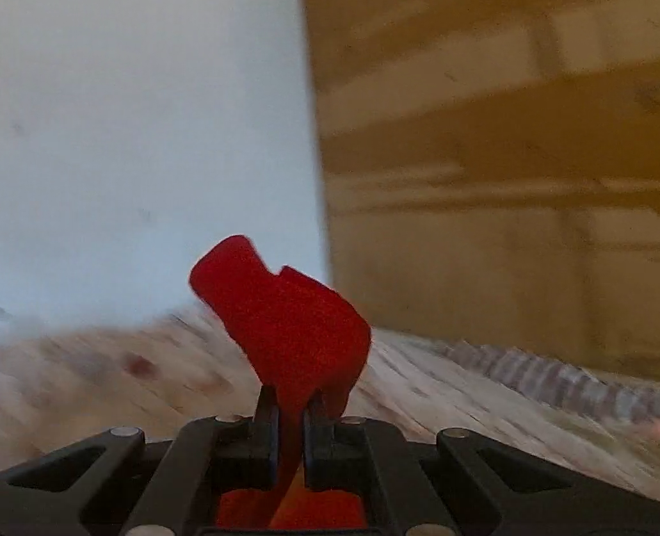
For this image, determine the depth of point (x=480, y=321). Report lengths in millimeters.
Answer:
1173
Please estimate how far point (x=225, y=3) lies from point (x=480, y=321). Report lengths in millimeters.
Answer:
1308
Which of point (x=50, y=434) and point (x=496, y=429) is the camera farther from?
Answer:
point (x=496, y=429)
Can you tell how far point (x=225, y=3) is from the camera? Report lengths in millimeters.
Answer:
1448
